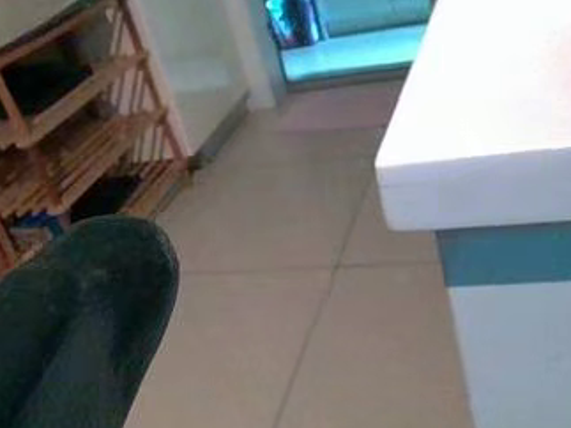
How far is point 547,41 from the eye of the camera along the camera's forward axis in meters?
0.37

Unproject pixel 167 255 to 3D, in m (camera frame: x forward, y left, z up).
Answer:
(0.100, 0.016, -0.006)

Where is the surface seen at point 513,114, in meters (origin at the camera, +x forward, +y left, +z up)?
(0.308, -0.100, 0.044)

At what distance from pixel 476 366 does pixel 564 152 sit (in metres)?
0.14

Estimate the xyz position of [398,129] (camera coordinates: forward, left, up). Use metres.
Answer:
(0.326, -0.052, 0.039)

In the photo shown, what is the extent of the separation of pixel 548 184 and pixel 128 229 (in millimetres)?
228

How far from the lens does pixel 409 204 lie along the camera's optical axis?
30.7cm

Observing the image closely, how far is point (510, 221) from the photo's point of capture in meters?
0.30

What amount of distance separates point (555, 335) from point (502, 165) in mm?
103

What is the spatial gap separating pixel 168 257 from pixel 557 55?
30.7 centimetres

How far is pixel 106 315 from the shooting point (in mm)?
82

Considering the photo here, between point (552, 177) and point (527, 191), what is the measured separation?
0.01 meters

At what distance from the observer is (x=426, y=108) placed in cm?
33.7

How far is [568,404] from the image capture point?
35.9 cm

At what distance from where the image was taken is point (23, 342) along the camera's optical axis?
0.07 meters

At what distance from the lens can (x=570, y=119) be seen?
28.8 centimetres

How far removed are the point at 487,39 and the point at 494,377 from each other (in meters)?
0.19

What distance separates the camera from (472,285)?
0.34 m
